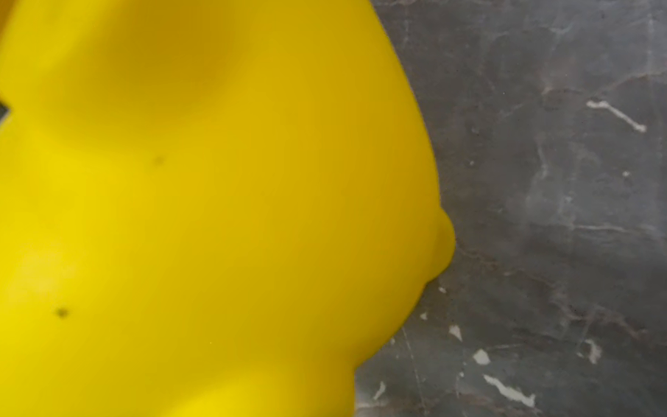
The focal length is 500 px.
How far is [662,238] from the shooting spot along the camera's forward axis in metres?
0.121

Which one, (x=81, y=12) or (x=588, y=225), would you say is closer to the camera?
(x=81, y=12)

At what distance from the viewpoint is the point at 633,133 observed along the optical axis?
0.126m

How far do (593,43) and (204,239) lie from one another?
12.0 cm

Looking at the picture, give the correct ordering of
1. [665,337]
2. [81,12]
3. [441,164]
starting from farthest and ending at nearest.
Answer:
[441,164] > [665,337] > [81,12]

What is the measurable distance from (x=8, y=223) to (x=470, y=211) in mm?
109

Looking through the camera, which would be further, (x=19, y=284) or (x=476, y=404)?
(x=476, y=404)

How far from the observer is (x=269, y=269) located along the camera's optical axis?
0.067 m

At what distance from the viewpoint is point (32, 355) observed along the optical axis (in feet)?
0.207

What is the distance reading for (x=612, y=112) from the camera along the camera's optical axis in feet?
0.421

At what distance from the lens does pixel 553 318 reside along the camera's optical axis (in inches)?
5.03

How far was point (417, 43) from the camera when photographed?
15.0 cm

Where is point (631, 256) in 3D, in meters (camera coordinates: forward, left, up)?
(0.123, -0.076, -0.012)

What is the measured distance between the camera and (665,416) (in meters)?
0.116

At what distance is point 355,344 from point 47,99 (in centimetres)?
5.2

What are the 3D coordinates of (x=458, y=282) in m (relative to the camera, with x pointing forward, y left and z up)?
(0.137, -0.035, -0.019)

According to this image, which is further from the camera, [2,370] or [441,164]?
[441,164]

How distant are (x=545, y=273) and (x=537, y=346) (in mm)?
18

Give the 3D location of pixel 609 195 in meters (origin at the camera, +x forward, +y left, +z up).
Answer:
(0.126, -0.072, 0.003)

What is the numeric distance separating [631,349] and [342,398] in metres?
0.086

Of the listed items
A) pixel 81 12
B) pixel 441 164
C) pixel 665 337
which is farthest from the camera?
pixel 441 164

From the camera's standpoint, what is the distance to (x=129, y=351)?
0.064 m

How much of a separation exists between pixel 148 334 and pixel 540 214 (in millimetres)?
106
